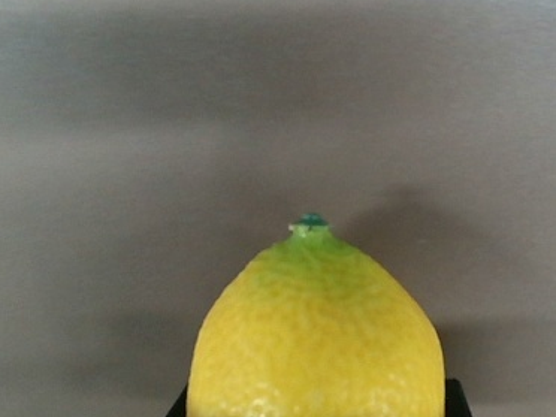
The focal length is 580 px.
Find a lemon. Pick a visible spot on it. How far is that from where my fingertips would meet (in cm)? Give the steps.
Where the fingertips would meet: at (324, 402), depth ≈ 16.4 cm
Lemon: at (317, 392), depth ≈ 10.9 cm
Ahead = object depth − fingertip depth = 10.9 − 16.4 = -5.5 cm
Right of the fingertips ≈ 0.2 cm
Down from the fingertips ≈ -2.2 cm
Total distance = √(ahead² + right² + down²) = √((-5.5)² + 0.2² + (-2.2)²) = 5.9 cm
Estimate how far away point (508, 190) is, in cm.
15.3
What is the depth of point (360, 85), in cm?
14.6
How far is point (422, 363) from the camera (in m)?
0.12
